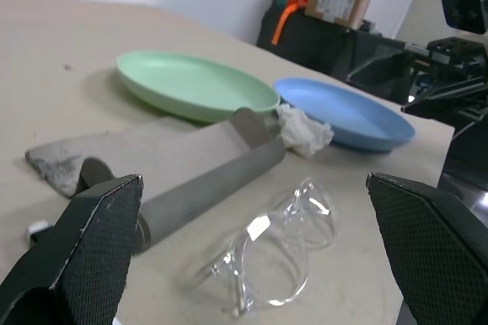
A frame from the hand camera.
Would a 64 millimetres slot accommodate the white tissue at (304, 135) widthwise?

yes

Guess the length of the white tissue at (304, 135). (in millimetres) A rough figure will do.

51 millimetres

